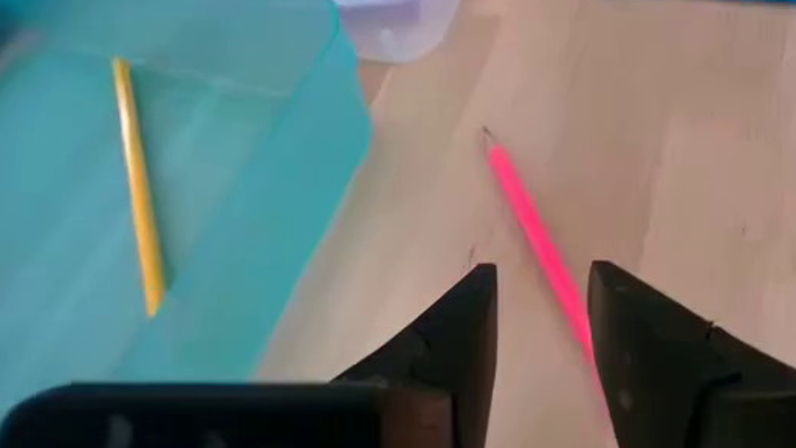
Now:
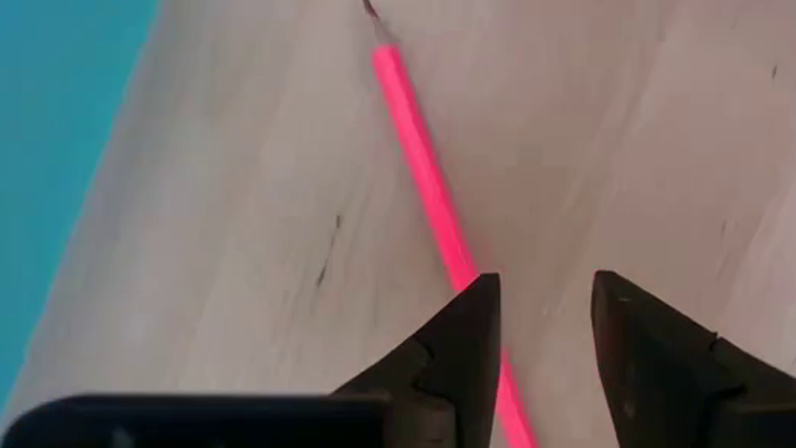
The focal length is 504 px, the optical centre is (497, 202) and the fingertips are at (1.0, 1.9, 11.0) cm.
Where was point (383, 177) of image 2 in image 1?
[500, 223]
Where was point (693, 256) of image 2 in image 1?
[725, 256]
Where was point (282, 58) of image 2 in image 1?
[438, 164]
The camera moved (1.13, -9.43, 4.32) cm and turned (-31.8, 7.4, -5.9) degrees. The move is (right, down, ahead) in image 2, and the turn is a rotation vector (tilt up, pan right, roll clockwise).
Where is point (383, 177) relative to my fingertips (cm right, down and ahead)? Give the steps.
In image 1: (500, 223)
Lens distortion: small
Corrected for the turn = (500, 223) rotated by (31.8, -7.4, 5.9) degrees = (442, -87)
Parallax in y = -87 - 177 = -264 px
Pixels from centre = -87 - 202 = -289 px
Depth = (focal length · move down - pixels from centre · move ahead) / parallax = (504 · (-9.43) - (-289) · 4.32) / (-264) = (-4752.72 - (-1248.48)) / (-264) = -3504.24 / (-264) = 13.3 cm
Right of the camera = (x - centre x) · depth / focal length = (383 - 497) · 13.3 / 504 = -3.0 cm
Down from the camera = (y - centre y) · depth / focal length = (177 - 202) · 13.3 / 504 = -0.7 cm
From the fingertips = (right, down, depth) - fingertips = (-3.0, -0.7, 13.3) - (1.0, 1.9, 11.0) = (-4.0, -2.6, 2.3) cm
Between the fingers? no
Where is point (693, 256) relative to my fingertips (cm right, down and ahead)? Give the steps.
In image 1: (725, 256)
Lens distortion: small
Corrected for the turn = (725, 256) rotated by (31.8, -7.4, 5.9) degrees = (673, -13)
Parallax in y = -13 - 256 = -269 px
Pixels from centre = -13 - 202 = -215 px
Depth = (focal length · move down - pixels from centre · move ahead) / parallax = (504 · (-9.43) - (-215) · 4.32) / (-269) = (-4752.72 - (-928.8)) / (-269) = -3823.92 / (-269) = 14.2 cm
Right of the camera = (x - centre x) · depth / focal length = (693 - 497) · 14.2 / 504 = 5.5 cm
Down from the camera = (y - centre y) · depth / focal length = (256 - 202) · 14.2 / 504 = 1.5 cm
From the fingertips = (right, down, depth) - fingertips = (5.5, 1.5, 14.2) - (1.0, 1.9, 11.0) = (4.5, -0.4, 3.2) cm
Between the fingers? no
